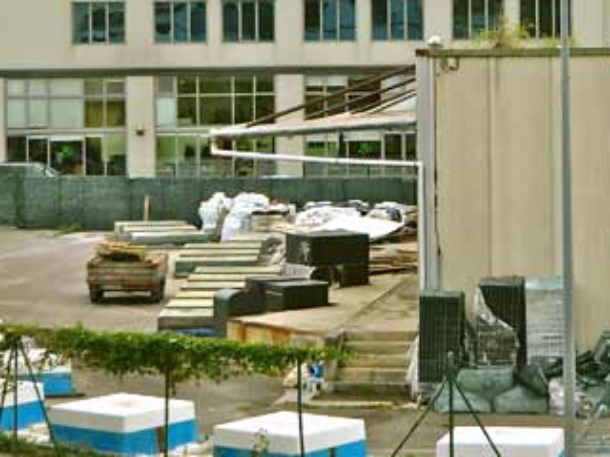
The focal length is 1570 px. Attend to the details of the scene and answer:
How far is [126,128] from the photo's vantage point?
6850 centimetres

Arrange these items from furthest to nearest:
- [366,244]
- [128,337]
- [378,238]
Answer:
[378,238], [366,244], [128,337]

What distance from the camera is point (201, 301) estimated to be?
3772cm

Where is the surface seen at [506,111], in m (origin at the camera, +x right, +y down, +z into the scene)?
(3.82, -2.22, 29.63)

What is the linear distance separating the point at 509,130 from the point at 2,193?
35.6 meters

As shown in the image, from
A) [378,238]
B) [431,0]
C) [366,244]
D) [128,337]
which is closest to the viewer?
[128,337]

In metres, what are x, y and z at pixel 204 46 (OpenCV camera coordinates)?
(-4.31, -7.83, 67.64)

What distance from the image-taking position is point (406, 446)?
25.6 metres

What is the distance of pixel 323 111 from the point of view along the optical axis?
1834 inches

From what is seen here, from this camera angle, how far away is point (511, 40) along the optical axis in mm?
49930

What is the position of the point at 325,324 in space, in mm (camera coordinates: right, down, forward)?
(434, 2022, 33445)

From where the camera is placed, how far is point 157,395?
29.5 metres

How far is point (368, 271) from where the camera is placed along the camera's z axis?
41159mm

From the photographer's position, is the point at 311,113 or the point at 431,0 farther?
the point at 431,0

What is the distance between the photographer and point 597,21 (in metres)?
64.8

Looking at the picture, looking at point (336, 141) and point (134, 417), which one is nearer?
point (134, 417)

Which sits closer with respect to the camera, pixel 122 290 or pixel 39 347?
pixel 39 347

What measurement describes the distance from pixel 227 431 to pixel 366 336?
8.88m

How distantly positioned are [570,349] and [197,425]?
9.16 meters

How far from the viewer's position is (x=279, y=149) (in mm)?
65641

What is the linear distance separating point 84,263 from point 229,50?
65.4ft

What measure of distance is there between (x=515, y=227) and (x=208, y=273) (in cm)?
1422

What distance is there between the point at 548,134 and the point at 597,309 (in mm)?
3431
